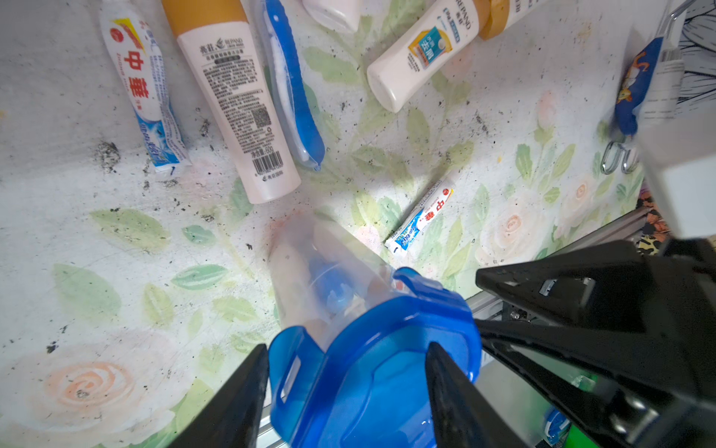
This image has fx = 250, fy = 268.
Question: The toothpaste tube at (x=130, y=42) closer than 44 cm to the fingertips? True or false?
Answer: true

